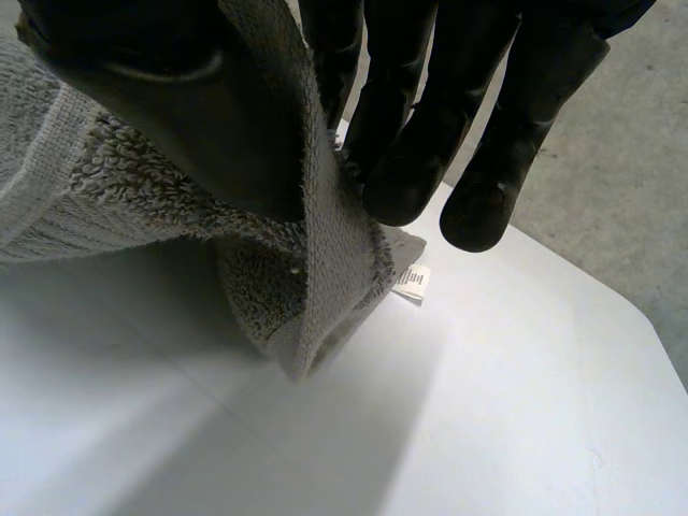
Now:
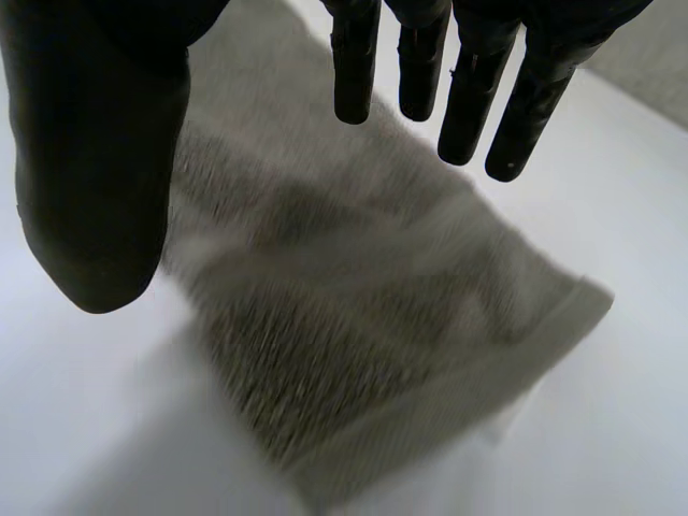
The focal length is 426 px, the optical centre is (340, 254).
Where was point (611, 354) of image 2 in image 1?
[452, 489]
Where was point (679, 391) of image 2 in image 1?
out of view
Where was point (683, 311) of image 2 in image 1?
[538, 424]
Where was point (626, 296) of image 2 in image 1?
[474, 410]
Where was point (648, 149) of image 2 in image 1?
[504, 256]
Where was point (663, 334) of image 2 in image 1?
[517, 456]
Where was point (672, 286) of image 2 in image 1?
[526, 395]
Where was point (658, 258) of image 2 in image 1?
[511, 364]
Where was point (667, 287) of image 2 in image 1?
[520, 397]
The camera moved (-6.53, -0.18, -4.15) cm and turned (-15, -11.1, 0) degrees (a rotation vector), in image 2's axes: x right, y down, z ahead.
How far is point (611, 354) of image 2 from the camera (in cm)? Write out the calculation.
Match in image 1: (452, 489)
Lens distortion: small
Without the rotation = (452, 489) rotated by (15, 11.1, 0) degrees = (529, 370)
Parallax in x = 529 - 611 = -82 px
Pixels from centre = 529 - 340 = 189 px
Depth = (focal length * move right - pixels from centre * move ahead) / parallax = (426 * (-6.53) - 189 * (-4.15)) / (-82) = (-2781.78 - (-784.35)) / (-82) = -1997.43 / (-82) = 24.4 cm
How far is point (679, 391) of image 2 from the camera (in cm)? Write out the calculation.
Match in image 1: out of view, so can't triangulate
Depth by eye: about 23.6 cm
